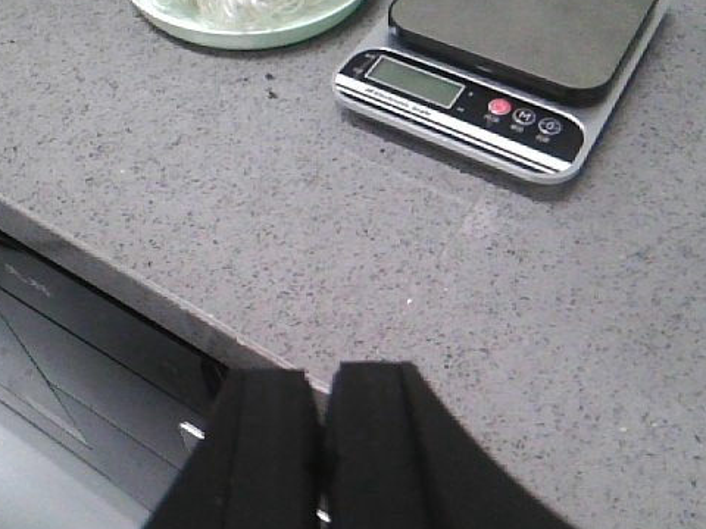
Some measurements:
**How far off is the spot at (461, 52) from whoever took this picture?
[a] 1.44 m [b] 0.42 m [c] 0.77 m**
b

**How much more distant from the viewpoint is the spot at (593, 150) than the spot at (692, 434)?
[a] 0.05 m [b] 0.09 m**
b

**For the log: distance between the spot at (233, 160) and the spot at (422, 281)?
[a] 0.05 m [b] 0.08 m [c] 0.13 m**
c

**What's the range from the camera to the spot at (55, 225)?
[a] 0.25 m [b] 0.38 m**
b

